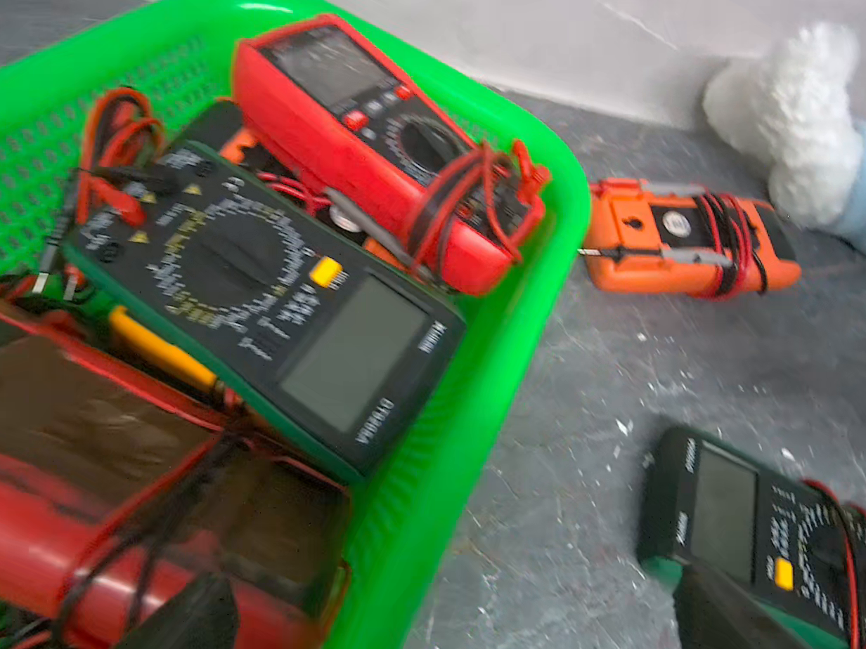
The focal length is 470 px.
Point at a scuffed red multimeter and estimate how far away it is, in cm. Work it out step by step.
Pixel: (337, 111)
Opposite edges: (239, 45), (523, 242)
Size in the image = √((523 − 239)² + (242 − 45)²) = 346 px
True size ≈ 17.0 cm
Depth = focal length × true size / size in the image = 470 × 17.0 / 346 = 23.1 cm
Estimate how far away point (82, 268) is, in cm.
20.7
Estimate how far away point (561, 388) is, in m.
0.314
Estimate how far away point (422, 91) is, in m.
0.280
